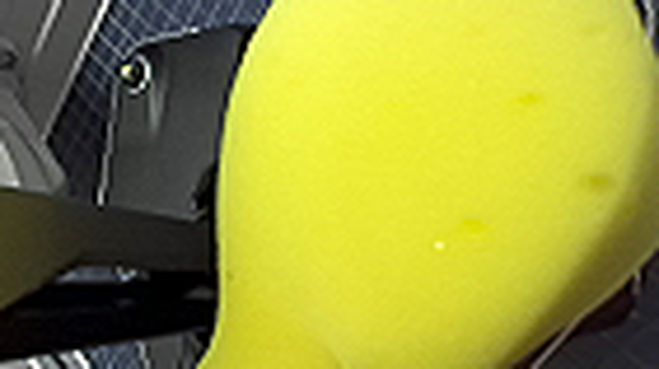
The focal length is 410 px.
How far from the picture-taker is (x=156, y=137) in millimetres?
576

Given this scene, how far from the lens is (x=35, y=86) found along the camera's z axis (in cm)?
103.8

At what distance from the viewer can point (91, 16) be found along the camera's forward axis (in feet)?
3.43

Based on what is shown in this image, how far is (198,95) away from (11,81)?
728 mm

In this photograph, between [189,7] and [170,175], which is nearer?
[170,175]

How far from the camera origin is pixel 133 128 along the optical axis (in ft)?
1.95

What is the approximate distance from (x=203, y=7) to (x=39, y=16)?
0.41 metres

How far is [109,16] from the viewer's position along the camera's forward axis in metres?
1.05

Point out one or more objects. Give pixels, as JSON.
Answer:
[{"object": "sponge", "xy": [436, 198]}]

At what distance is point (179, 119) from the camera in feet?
1.84

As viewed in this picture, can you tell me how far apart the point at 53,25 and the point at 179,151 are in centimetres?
73.4

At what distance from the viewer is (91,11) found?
3.406 feet

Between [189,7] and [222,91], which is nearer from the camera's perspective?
[222,91]

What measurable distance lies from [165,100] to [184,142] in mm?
76

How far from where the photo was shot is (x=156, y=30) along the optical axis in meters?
0.98

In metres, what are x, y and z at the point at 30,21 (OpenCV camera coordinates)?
(-0.710, -0.389, 0.954)

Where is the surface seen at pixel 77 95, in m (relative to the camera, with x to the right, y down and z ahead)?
(-0.699, -0.246, 1.112)
